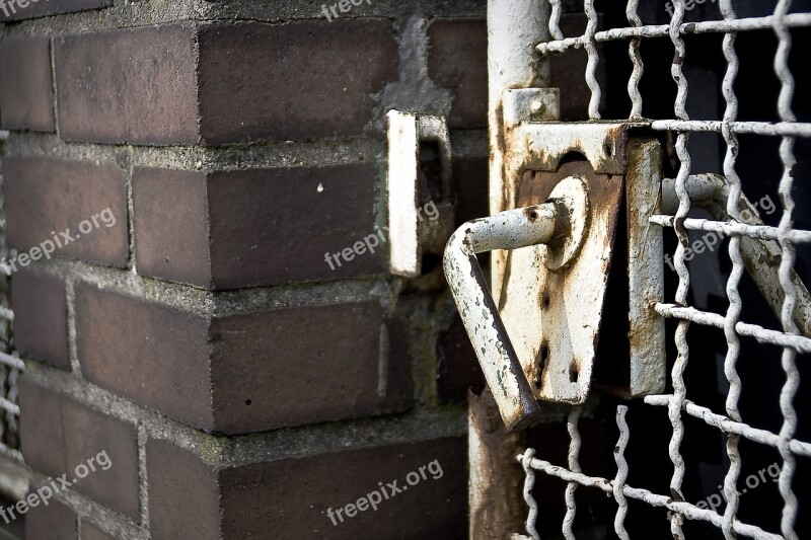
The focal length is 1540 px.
1. Next: overall length of the latch handle at <486, 307>. Report lengths in cm.
11.9 centimetres.
2. How much does the gate latch measure along its longest side (cm)?
18.9 centimetres.
3. How far from the gate latch at <563, 258> is the latch handle at <486, 307> (cm)?
6.8 centimetres.
